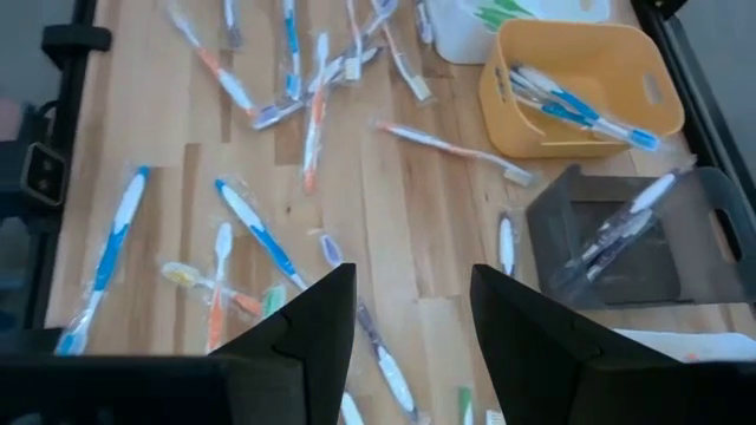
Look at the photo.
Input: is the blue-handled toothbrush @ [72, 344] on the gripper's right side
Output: No.
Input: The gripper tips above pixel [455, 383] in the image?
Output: Yes.
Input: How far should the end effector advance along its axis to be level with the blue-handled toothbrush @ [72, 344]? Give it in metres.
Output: About 0.148 metres.
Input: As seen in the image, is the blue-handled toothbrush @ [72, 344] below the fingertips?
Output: Yes.
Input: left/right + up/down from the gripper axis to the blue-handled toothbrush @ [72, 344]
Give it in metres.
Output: Left: 0.252 metres / down: 0.146 metres.
